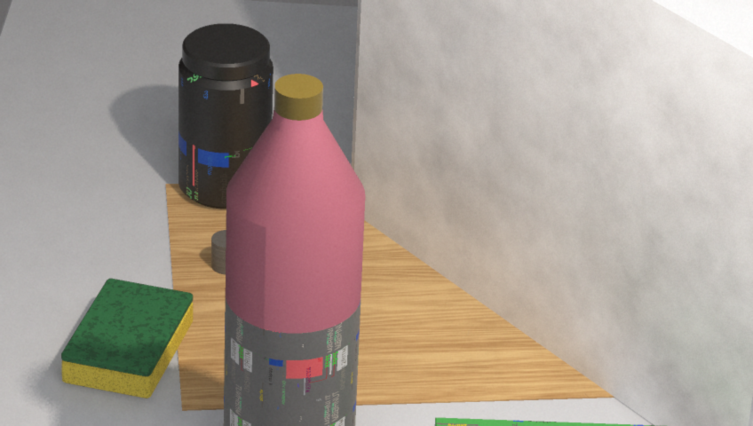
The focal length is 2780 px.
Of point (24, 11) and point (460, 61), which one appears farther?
point (24, 11)

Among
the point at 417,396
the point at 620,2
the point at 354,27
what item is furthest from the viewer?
the point at 354,27

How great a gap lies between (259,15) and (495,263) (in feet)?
1.579

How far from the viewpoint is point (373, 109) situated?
210.3 cm

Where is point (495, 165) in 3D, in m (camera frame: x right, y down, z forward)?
(0.085, -0.034, 2.004)

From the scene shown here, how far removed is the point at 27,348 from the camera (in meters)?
2.004

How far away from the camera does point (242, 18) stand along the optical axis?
2.426 meters

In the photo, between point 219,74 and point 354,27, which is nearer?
point 219,74

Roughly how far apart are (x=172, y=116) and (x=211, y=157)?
15.7 centimetres

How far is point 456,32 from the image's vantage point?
78.28 inches

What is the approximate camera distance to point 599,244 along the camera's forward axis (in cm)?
193.7

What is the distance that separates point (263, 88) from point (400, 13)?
14.3 centimetres

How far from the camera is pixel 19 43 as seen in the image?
2.373 m

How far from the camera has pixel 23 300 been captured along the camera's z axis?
205.4 cm

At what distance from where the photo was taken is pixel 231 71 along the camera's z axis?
2.096 m

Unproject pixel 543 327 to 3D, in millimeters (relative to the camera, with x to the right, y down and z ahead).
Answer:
(121, 83, 2021)

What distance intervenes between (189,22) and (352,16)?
0.143 m
